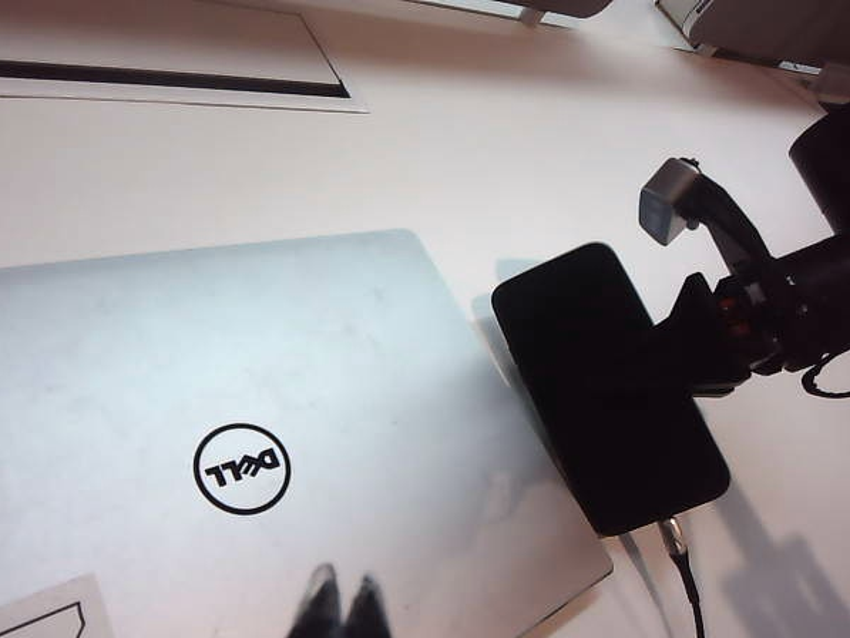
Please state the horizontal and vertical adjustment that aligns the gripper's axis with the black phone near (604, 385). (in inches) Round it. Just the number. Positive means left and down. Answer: [-5, 5]
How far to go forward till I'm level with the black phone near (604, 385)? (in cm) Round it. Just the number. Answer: 24
